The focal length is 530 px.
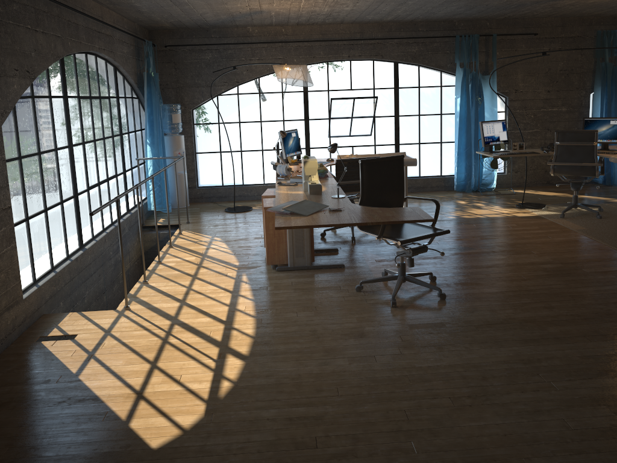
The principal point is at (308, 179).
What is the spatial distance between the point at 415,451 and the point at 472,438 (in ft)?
0.88

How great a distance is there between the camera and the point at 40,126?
2667cm

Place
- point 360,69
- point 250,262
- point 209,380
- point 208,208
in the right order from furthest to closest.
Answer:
point 360,69
point 208,208
point 250,262
point 209,380

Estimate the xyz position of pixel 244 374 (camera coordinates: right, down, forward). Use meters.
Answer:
(-0.35, 1.07, 2.92)

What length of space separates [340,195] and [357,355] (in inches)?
52.6

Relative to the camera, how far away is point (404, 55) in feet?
25.6

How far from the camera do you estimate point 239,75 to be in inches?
303

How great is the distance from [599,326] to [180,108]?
589cm

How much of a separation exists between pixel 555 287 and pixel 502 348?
120 centimetres

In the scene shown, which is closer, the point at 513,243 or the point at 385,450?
the point at 385,450

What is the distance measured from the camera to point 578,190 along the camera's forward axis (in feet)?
20.6

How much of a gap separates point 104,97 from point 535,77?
606 cm

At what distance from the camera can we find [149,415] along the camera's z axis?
2572 mm

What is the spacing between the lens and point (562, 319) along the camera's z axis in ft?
11.3

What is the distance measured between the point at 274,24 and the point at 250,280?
424cm

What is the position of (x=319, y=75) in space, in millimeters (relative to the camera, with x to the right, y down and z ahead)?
(456, -4261, 21770)

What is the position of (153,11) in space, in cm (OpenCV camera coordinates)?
(-175, -191, 604)

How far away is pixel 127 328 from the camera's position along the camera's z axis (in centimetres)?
357

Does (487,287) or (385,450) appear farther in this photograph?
(487,287)

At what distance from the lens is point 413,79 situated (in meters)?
19.4

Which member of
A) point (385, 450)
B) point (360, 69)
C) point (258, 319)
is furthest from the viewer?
point (360, 69)

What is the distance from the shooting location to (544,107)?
803cm

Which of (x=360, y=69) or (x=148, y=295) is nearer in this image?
(x=148, y=295)
